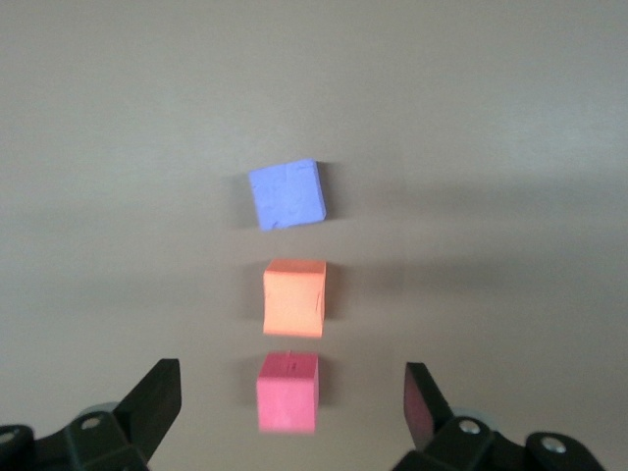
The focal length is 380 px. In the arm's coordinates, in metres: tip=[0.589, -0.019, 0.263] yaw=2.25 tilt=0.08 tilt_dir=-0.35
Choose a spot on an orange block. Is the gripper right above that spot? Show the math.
Orange block: pixel (292, 282)
Where the gripper would land: (321, 275)
Gap right in the image: about -0.028 m
Gap up in the image: about -0.006 m
Image right, in the arm's axes = (cos(yaw), sin(yaw)) = (cos(2.25), sin(2.25)) = (-0.628, 0.778)
Image up, in the arm's axes = (-sin(yaw), cos(yaw)) = (-0.778, -0.628)
Move = gap right * image right + gap up * image up = -0.028 * (-0.628, 0.778) + (-0.006) * (-0.778, -0.628) = (0.022, -0.018) m
Target = tip + move = (0.589, -0.019) + (0.022, -0.018) = (0.611, -0.037) m
Length of the move = sqrt(0.022^2 + (-0.018)^2) = 0.028 m
Lined up (within 0.02 m)? 0.028 >= 0.02, so no
